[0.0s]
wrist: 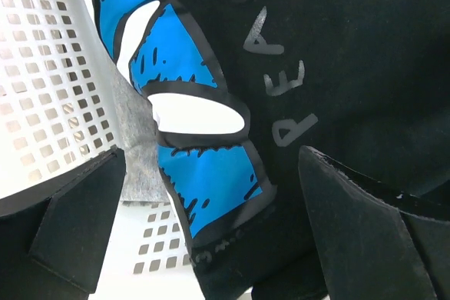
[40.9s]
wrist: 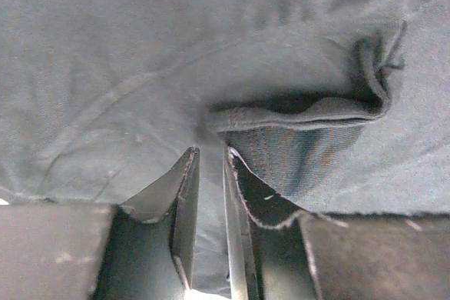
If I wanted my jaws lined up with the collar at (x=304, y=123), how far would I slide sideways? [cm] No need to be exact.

right 4

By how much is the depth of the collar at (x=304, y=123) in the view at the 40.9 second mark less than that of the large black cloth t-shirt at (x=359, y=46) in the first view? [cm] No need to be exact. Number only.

6

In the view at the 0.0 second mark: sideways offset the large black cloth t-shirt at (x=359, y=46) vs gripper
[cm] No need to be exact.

right 10

